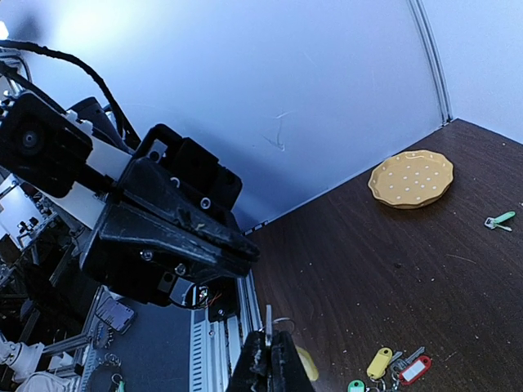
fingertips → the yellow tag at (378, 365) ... 31.2 cm
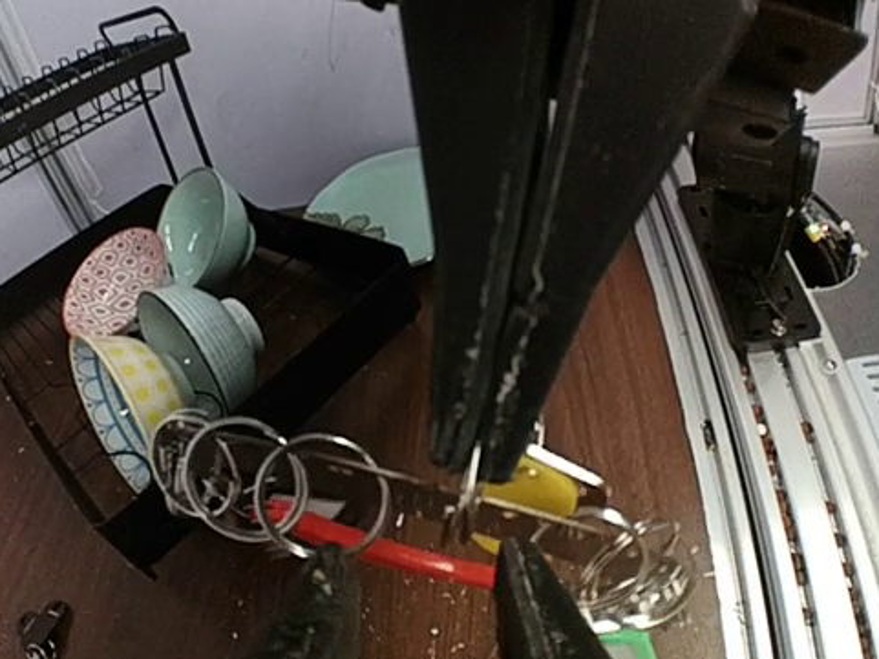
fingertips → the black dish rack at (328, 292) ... 44.6 cm
